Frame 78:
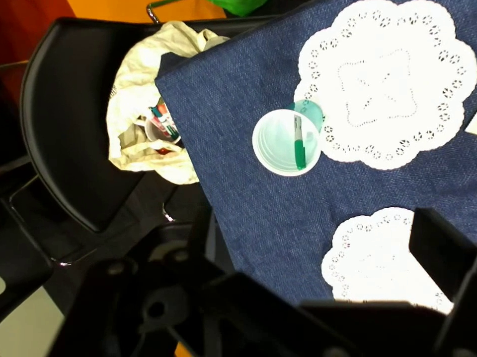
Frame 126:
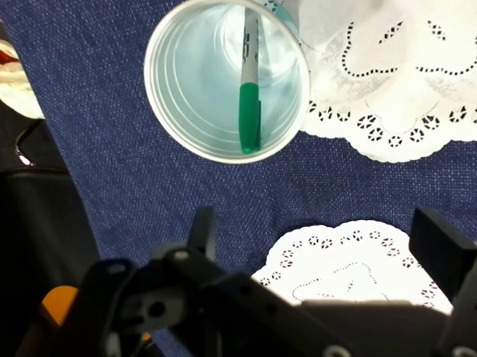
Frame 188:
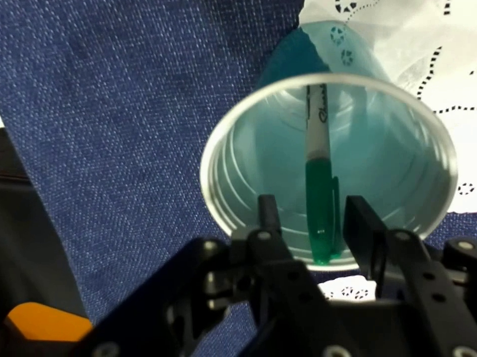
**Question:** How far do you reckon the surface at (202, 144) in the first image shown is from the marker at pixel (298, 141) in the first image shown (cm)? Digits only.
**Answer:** 22

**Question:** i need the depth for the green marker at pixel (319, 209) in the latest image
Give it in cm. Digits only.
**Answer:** 17

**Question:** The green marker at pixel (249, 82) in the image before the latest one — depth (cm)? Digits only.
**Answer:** 25

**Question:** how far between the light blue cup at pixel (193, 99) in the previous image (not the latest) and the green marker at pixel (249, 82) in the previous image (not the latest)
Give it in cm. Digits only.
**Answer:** 4

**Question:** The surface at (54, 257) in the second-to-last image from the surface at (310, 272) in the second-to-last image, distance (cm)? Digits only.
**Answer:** 78

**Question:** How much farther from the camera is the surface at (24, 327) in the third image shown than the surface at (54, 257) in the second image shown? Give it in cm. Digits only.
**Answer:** 88

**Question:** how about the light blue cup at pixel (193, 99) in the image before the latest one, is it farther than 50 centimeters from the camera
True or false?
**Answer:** false

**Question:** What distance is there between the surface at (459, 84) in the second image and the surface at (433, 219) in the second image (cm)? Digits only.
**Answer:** 20

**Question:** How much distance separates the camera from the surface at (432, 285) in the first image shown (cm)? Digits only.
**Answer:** 64

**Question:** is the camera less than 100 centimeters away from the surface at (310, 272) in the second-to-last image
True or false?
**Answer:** true

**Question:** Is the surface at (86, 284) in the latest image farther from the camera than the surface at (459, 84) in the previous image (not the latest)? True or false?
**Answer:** true

